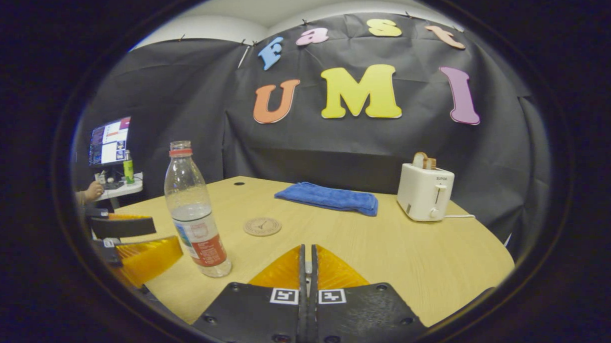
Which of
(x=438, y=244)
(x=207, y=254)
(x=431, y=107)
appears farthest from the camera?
(x=431, y=107)

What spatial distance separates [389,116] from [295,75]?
60.2cm

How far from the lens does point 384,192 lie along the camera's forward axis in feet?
1.96

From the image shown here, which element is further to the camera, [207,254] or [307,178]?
[307,178]

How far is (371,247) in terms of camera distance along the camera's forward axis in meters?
0.26

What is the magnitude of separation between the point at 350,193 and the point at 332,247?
12.72 inches

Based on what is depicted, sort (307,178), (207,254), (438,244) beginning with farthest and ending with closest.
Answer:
(307,178)
(438,244)
(207,254)

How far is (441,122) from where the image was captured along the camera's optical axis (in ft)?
1.34

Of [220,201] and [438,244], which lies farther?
[220,201]

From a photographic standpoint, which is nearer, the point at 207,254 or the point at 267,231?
the point at 207,254

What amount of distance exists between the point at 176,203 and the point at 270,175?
0.71m

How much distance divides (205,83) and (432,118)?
134.6 cm

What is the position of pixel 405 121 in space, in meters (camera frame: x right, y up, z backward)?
(0.386, 0.226, -0.502)

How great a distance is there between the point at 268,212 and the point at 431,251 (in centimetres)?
42.7

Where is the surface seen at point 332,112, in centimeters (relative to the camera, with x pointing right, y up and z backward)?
(12.1, 31.2, -68.0)

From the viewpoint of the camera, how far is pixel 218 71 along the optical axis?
2.807 ft

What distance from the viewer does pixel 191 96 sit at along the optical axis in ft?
2.45

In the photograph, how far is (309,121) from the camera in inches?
28.95

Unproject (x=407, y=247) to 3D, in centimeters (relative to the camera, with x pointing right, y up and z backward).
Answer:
(20.6, -17.4, -24.0)

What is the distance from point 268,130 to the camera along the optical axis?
841 mm

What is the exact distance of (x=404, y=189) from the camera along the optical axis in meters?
0.45

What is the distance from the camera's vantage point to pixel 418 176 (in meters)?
0.35

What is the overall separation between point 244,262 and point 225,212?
0.24 metres
